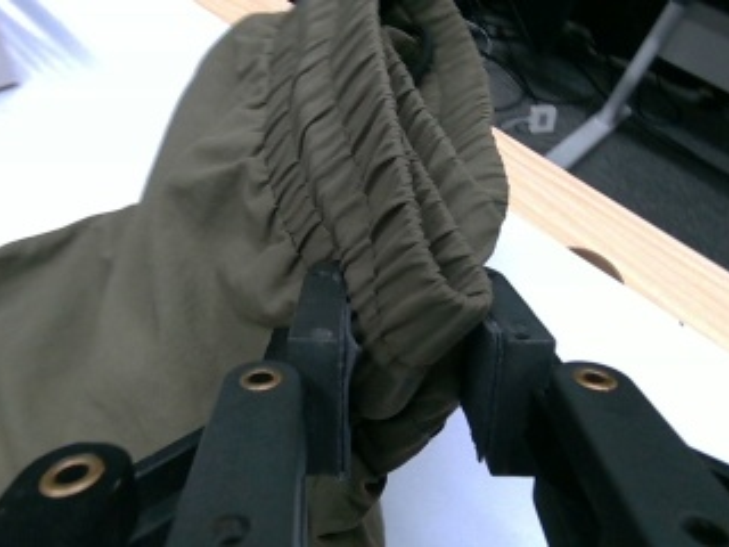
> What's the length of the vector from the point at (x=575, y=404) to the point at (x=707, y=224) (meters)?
roughly 1.59 metres
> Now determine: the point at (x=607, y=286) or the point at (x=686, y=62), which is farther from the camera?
the point at (x=686, y=62)
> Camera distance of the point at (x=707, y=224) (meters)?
roughly 1.36 metres
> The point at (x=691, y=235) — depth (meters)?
roughly 1.32 metres
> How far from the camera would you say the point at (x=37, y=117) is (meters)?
roughly 0.31 metres
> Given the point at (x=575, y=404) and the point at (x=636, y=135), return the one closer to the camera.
the point at (x=575, y=404)
